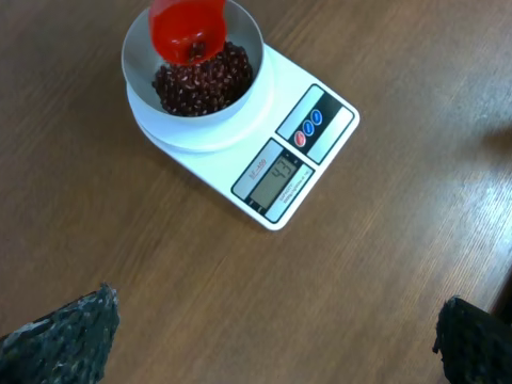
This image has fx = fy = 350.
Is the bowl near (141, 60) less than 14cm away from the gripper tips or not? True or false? False
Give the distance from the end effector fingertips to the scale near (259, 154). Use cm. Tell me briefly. My estimate: 25.8cm.
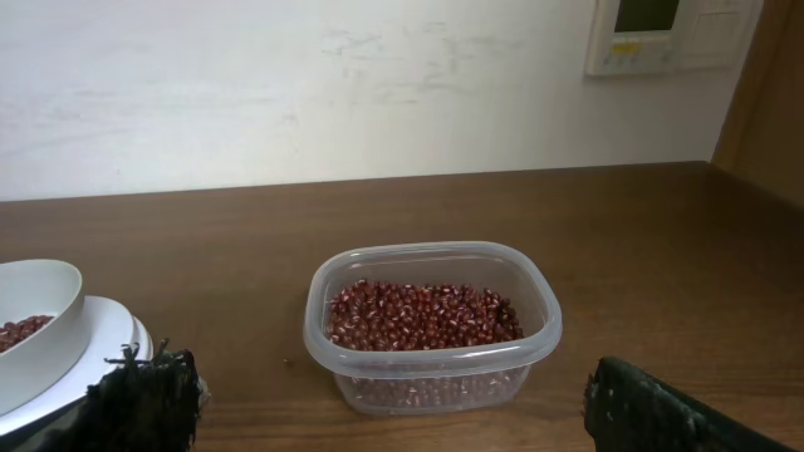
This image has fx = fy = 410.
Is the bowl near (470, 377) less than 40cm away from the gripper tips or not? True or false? True
